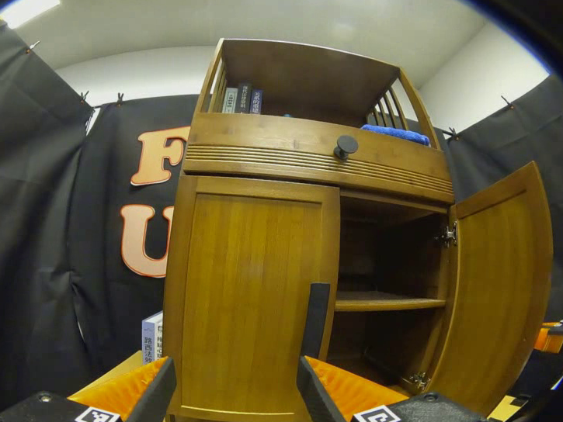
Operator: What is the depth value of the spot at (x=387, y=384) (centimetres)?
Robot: The spot at (x=387, y=384) sits about 44.5 centimetres away.
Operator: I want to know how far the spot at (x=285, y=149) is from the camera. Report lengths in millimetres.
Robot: The depth is 427 millimetres.
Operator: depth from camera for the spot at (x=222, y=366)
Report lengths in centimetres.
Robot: Maybe 31.4 centimetres.
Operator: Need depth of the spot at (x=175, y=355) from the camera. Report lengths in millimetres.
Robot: 302 millimetres, roughly.
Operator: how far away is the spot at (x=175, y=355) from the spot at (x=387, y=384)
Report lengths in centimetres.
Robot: About 52.9 centimetres.
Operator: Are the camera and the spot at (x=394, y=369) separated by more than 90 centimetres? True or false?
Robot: false
